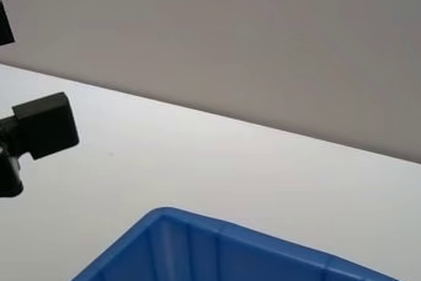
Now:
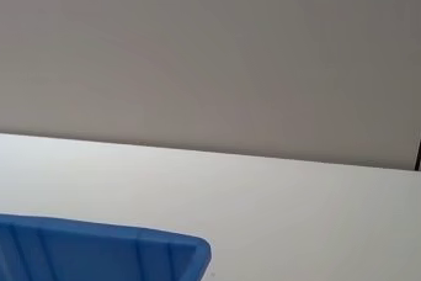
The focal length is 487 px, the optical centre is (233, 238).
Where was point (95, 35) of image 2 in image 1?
[285, 12]
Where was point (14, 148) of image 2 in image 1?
[178, 121]
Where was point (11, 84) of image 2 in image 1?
[185, 54]
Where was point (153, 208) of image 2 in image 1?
[321, 215]
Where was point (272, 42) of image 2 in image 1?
out of view
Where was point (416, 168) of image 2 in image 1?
out of view
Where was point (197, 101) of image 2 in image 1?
[384, 98]
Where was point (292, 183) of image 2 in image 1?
out of view
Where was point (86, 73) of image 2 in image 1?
[266, 52]
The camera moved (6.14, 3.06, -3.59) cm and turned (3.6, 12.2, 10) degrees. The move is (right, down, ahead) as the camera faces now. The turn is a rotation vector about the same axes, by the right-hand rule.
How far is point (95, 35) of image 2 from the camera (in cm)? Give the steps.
In image 1: (285, 12)
Lens distortion: small
Corrected for the turn = (285, 12) rotated by (-3.6, -12.2, -10) degrees = (145, 50)
Parallax in x = 145 - 95 = 50 px
Pixels from centre = 145 - 233 = -88 px
Depth = (focal length * move right - pixels from centre * move ahead) / parallax = (487 * 6.14 - (-88) * (-3.59)) / 50 = (2990.18 - 315.92) / 50 = 2674.26 / 50 = 53.5 cm
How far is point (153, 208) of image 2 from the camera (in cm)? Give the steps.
In image 1: (321, 215)
Lens distortion: small
Corrected for the turn = (321, 215) rotated by (-3.6, -12.2, -10) degrees = (214, 240)
Parallax in x = 214 - 153 = 61 px
Pixels from centre = 214 - 233 = -19 px
Depth = (focal length * move right - pixels from centre * move ahead) / parallax = (487 * 6.14 - (-19) * (-3.59)) / 61 = (2990.18 - 68.21) / 61 = 2921.97 / 61 = 47.9 cm
